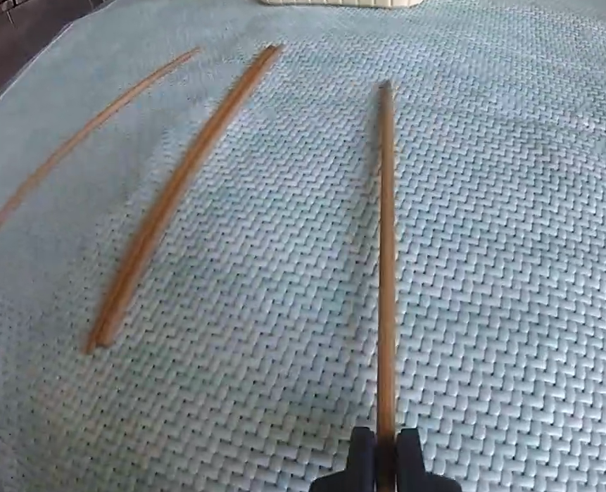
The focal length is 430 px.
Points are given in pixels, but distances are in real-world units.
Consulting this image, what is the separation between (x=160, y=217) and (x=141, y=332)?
60mm

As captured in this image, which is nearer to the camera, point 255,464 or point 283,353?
point 255,464

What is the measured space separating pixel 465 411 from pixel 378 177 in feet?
0.375

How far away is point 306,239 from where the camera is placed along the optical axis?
0.183 metres

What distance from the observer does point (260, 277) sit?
17.5 centimetres

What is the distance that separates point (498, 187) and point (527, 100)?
88 mm

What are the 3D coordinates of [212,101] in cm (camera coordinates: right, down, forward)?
(-6.0, -9.3, 26.3)

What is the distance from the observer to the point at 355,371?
0.143 meters

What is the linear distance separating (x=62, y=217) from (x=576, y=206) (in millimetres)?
271

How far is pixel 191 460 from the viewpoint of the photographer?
13.3 cm

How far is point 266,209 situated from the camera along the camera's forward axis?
19.8 cm

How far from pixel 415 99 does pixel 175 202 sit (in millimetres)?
143

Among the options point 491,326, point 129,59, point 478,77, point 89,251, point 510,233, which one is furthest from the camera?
point 129,59

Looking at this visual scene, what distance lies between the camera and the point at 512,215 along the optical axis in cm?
17.5

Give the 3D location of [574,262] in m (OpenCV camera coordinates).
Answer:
(0.112, 0.003, 0.155)

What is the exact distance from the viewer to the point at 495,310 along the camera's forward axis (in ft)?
0.484

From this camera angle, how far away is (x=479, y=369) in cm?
13.5

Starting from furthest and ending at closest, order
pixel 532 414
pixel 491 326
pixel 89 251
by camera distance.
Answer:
pixel 89 251 > pixel 491 326 > pixel 532 414

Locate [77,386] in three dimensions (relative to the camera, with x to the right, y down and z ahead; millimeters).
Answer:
(-98, 53, 160)

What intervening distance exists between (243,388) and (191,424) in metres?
0.023

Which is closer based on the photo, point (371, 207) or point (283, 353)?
point (283, 353)

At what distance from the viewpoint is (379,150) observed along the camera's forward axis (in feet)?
0.693
